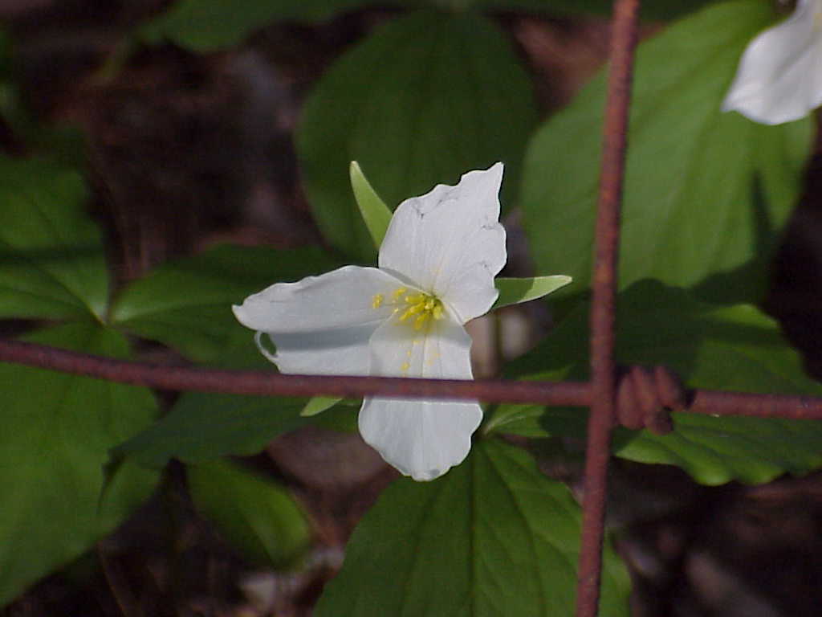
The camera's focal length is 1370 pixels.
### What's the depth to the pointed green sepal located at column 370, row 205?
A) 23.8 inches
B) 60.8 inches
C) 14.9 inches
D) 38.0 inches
C) 14.9 inches

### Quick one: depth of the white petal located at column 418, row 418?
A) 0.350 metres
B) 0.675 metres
A) 0.350 metres

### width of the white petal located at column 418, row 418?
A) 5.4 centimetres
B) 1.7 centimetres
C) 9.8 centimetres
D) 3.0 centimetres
D) 3.0 centimetres

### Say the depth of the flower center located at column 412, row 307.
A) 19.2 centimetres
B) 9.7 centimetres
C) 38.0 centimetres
C) 38.0 centimetres

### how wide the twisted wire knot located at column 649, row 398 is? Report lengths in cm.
1.5 centimetres

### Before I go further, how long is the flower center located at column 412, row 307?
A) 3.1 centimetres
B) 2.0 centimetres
B) 2.0 centimetres

